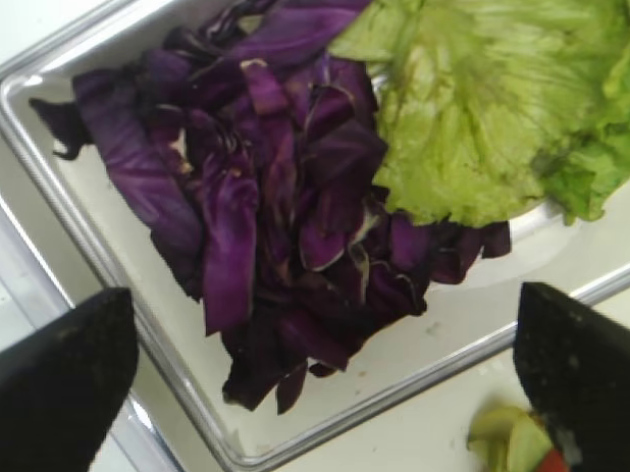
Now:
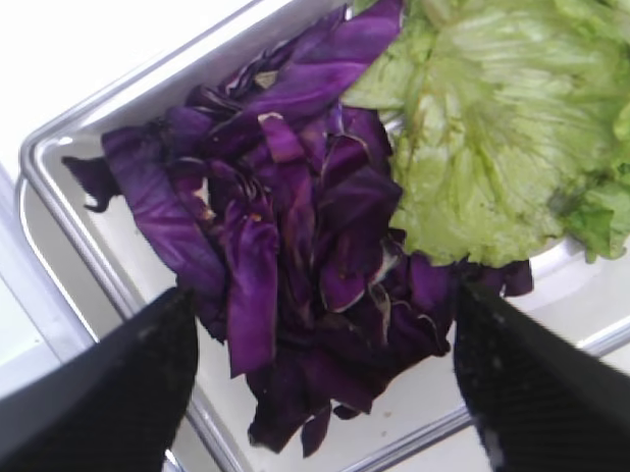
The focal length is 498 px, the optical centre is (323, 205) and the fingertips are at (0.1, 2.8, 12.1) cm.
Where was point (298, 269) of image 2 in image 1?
[277, 227]
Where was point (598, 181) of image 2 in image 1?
[583, 142]
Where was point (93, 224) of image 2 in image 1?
[62, 173]
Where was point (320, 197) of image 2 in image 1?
[303, 151]
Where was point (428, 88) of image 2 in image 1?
[420, 38]
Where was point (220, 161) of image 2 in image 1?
[199, 110]
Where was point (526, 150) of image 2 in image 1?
[513, 109]
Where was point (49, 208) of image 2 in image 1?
[15, 152]
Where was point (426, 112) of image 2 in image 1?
[416, 64]
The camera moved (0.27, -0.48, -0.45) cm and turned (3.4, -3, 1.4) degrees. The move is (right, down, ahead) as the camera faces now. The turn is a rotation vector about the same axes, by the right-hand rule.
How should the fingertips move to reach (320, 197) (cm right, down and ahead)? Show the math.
Match in image 1: (303, 151)
Lens distortion: small
Corrected for the turn = (303, 151) rotated by (-3.4, 3, -1.4) degrees = (328, 181)
Shift in y = 181 − 197 = -16 px
Pixels from centre = 181 − 205 = -24 px
Depth = (focal length × move down − pixels from centre × move ahead) ÷ shift = (498 × (-0.48) − (-24) × (-0.45)) ÷ (-16) = (-239.04 − 10.8) ÷ (-16) = -249.84 ÷ (-16) = 15.6 cm
Right of the camera = (x − centre x) × depth ÷ focal length = (320 − 323) × 15.6 ÷ 498 = -0.1 cm
Down from the camera = (y − centre y) × depth ÷ focal length = (197 − 205) × 15.6 ÷ 498 = -0.3 cm
Offset = (right, down, depth) − fingertips = (-0.1, -0.3, 15.6) − (0.1, 2.8, 12.1) = (-0.2, -3.1, 3.5) cm
Is that point where the fingertips would close? no
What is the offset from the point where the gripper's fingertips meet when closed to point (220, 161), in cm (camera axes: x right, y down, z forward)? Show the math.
Match in image 1: (199, 110)
Lens distortion: small
Corrected for the turn = (199, 110) rotated by (-3.4, 3, -1.4) degrees = (226, 144)
Shift in y = 144 − 161 = -17 px
Pixels from centre = 144 − 205 = -61 px
Depth = (focal length × move down − pixels from centre × move ahead) ÷ shift = (498 × (-0.48) − (-61) × (-0.45)) ÷ (-17) = (-239.04 − 27.45) ÷ (-17) = -266.49 ÷ (-17) = 15.7 cm
Right of the camera = (x − centre x) × depth ÷ focal length = (220 − 323) × 15.7 ÷ 498 = -3.2 cm
Down from the camera = (y − centre y) × depth ÷ focal length = (161 − 205) × 15.7 ÷ 498 = -1.4 cm
Offset = (right, down, depth) − fingertips = (-3.2, -1.4, 15.7) − (0.1, 2.8, 12.1) = (-3.3, -4.2, 3.6) cm
Is that point where the fingertips would close? no
